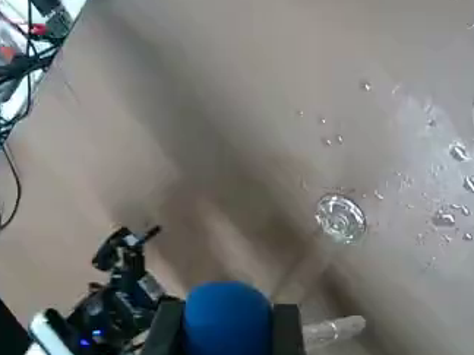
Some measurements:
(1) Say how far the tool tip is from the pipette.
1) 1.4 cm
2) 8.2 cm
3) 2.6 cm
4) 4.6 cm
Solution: 3)
